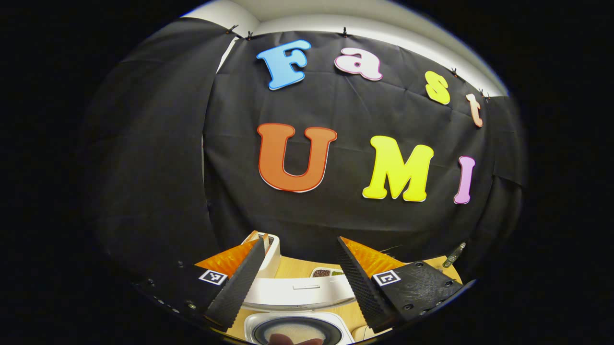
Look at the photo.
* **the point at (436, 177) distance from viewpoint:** 50.5 centimetres
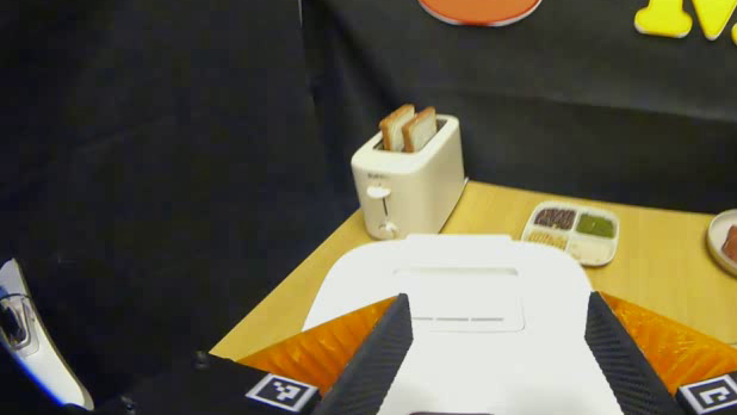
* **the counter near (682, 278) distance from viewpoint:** 38.5 centimetres
